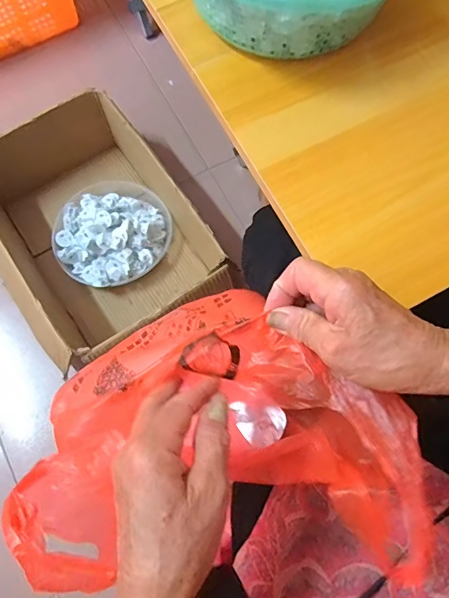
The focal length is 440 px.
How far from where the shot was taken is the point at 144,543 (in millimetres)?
229

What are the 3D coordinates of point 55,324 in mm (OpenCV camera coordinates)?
(-268, 41, 697)

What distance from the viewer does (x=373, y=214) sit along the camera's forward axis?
15.61 inches

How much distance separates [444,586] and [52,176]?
0.945m

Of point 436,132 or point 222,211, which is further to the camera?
point 222,211

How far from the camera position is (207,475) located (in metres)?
0.251

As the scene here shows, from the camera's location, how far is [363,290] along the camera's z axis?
0.274 metres

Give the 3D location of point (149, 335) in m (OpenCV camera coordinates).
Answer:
(-0.077, 0.037, 0.451)

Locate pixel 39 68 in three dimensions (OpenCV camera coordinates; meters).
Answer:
(-0.455, -0.566, 1.084)

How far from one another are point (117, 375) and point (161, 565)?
20.0cm

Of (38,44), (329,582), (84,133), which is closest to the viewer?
(329,582)

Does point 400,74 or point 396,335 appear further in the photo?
point 400,74

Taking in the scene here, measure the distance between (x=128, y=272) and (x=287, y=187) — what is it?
1.660 ft

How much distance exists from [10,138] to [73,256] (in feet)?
0.806

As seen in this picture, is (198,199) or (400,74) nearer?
(400,74)

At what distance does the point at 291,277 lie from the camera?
31.0cm

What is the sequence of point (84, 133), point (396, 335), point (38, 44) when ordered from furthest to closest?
point (38, 44)
point (84, 133)
point (396, 335)

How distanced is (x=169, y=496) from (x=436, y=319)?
0.304 metres

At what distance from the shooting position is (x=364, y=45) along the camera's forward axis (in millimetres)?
445

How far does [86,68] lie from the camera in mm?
1077

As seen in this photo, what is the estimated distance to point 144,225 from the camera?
0.858 meters

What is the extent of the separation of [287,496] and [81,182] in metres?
0.794

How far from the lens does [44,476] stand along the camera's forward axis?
30.7 centimetres
